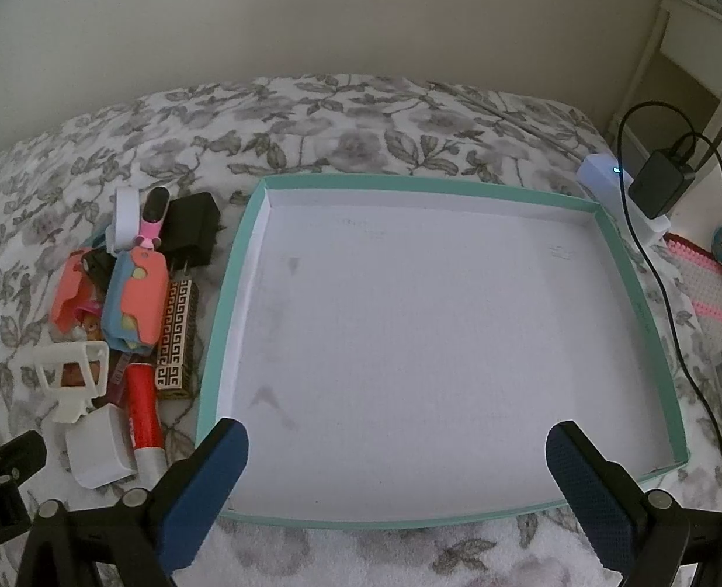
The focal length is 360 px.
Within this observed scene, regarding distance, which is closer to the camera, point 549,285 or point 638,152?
point 549,285

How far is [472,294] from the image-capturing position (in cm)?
23.8

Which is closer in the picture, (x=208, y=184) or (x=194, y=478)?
(x=194, y=478)

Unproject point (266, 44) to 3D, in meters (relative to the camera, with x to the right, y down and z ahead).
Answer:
(-0.149, -0.371, 0.430)

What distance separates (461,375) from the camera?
0.21 meters

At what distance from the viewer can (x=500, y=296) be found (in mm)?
238

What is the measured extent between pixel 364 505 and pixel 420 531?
1.33 inches

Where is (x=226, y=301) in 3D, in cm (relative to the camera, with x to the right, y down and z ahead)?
(-8.0, 0.4, 20.3)

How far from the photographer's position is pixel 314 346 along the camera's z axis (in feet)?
0.71

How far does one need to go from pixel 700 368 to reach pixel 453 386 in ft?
0.79

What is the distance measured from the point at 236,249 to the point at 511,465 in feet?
0.70

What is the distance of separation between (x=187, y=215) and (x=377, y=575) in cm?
26.6

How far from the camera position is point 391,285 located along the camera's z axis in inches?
9.48

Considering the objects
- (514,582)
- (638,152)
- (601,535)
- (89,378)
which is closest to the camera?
(601,535)

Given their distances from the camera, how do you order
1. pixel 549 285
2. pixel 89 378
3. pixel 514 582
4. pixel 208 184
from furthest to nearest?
pixel 208 184, pixel 549 285, pixel 89 378, pixel 514 582

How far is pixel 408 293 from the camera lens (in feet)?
0.78

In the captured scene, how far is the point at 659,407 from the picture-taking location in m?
0.18

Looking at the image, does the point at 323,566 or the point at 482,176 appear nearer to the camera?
the point at 323,566

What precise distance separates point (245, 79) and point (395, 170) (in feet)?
1.14

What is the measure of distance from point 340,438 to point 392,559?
7.4 cm

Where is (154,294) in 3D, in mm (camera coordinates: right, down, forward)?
(-134, -1, 206)

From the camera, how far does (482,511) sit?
0.530ft

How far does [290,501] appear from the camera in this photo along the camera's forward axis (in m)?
0.17
